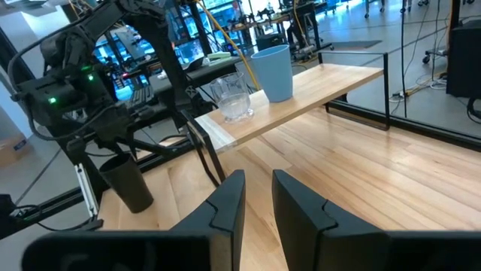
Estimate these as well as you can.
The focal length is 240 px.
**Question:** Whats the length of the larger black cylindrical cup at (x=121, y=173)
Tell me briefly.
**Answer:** Roughly 14.2 cm at its longest.

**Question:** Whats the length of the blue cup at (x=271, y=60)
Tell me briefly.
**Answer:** Roughly 11.5 cm at its longest.

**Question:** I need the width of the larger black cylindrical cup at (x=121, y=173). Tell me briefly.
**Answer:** 6.6 cm

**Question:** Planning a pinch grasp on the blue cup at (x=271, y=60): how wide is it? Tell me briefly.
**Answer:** About 7.0 cm, judging by the image.

